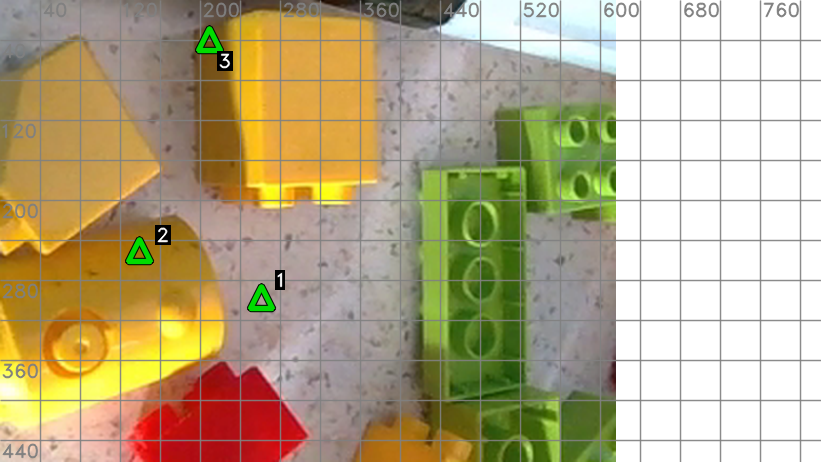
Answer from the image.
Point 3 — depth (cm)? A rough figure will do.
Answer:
Around 19 cm
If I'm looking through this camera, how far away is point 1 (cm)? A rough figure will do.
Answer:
Around 22 cm
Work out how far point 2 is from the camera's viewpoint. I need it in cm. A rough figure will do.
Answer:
Around 17 cm
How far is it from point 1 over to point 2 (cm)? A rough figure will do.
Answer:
Around 5 cm
